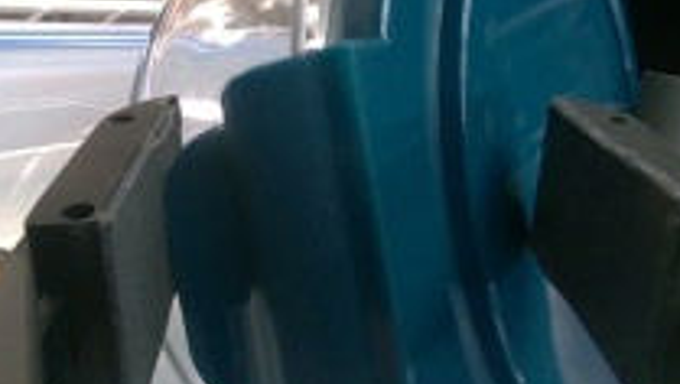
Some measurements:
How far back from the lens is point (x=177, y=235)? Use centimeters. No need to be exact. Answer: 10 centimeters.
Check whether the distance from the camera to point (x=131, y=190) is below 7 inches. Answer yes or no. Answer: Yes.
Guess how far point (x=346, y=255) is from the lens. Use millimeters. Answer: 87 millimeters.
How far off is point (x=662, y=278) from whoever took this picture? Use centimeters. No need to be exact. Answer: 8 centimeters.
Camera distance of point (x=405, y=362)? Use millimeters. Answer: 90 millimeters.
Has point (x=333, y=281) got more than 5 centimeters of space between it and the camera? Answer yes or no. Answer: Yes.
